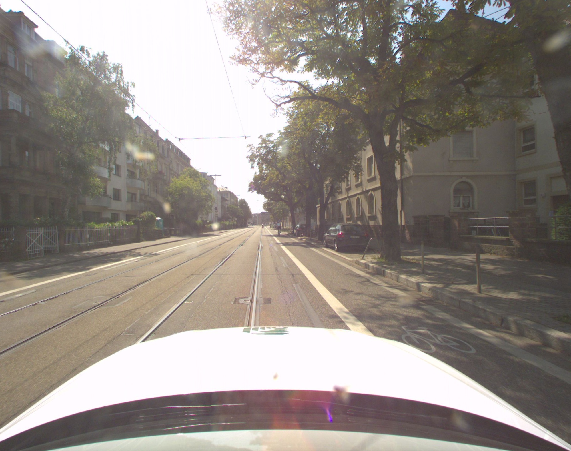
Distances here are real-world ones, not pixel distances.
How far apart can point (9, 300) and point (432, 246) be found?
16440 mm

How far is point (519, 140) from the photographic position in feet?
56.1

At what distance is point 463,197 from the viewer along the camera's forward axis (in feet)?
56.5

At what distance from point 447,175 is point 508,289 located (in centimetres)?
1259

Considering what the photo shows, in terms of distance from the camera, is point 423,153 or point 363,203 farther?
point 363,203

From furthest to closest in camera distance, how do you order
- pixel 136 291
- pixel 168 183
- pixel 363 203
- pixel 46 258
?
pixel 168 183 → pixel 363 203 → pixel 46 258 → pixel 136 291

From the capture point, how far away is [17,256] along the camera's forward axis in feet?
38.2

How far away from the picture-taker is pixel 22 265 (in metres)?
10.5

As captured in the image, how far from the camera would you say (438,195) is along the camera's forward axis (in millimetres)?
16924

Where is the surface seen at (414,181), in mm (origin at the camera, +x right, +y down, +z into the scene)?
(7385, -2555, 16823)

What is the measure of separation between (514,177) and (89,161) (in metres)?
26.6

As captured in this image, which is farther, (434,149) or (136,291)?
(434,149)

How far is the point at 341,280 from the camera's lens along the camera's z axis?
7.65 meters

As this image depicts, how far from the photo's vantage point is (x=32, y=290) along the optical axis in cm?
626

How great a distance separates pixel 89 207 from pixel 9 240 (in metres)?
15.2

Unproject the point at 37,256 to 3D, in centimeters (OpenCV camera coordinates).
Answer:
(-1260, 156, 1300)

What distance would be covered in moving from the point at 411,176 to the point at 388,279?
1091cm

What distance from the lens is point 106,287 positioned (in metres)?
6.63

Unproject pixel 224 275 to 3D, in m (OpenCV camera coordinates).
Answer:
(-1.87, 1.47, 8.20)

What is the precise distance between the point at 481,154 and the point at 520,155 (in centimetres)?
200

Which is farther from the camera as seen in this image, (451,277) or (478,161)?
(478,161)

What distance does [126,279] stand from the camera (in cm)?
758

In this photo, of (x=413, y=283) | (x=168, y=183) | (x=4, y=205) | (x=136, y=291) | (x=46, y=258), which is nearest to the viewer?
(x=136, y=291)
